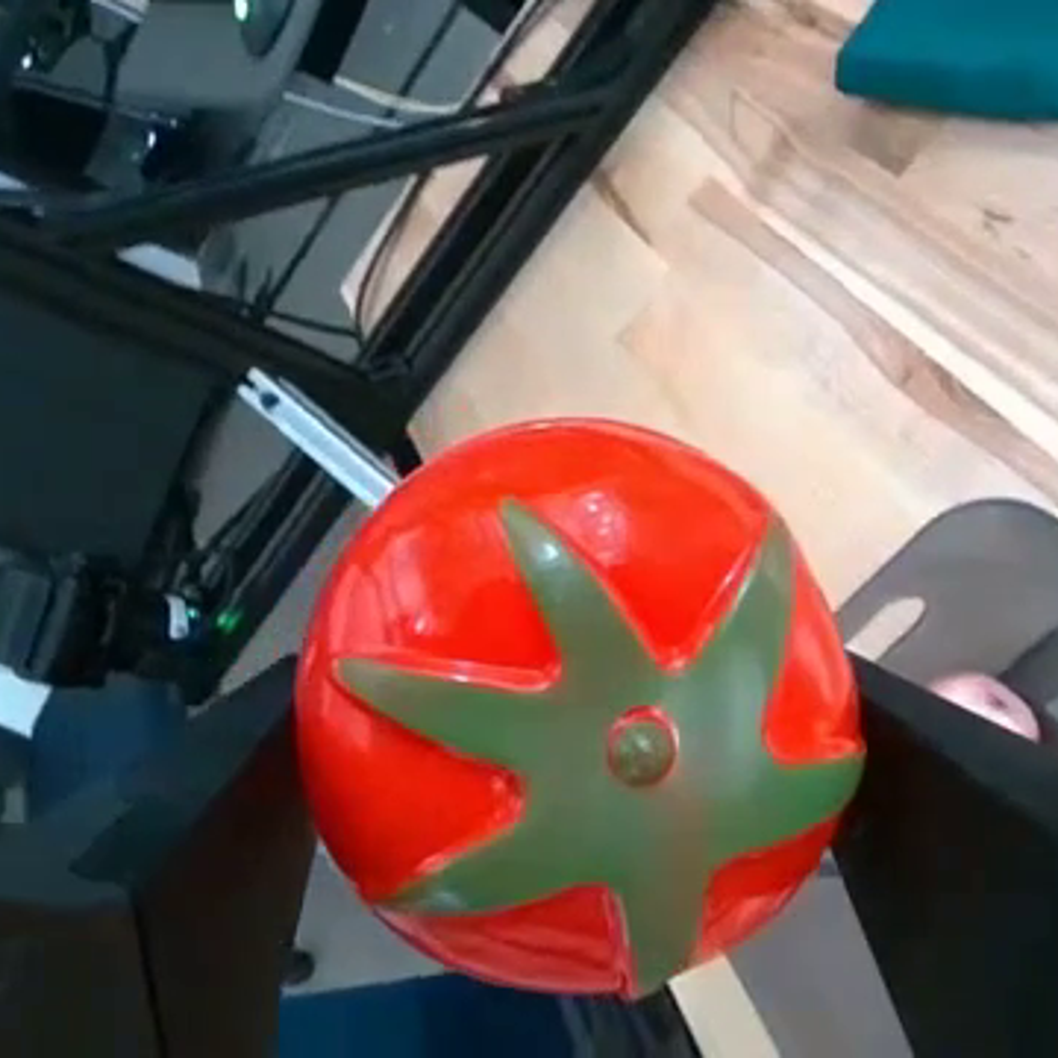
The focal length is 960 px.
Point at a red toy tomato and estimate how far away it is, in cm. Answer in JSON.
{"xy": [580, 703], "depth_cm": 7.6}
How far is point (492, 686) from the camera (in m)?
0.076
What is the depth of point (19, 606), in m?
0.617
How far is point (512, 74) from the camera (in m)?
0.634
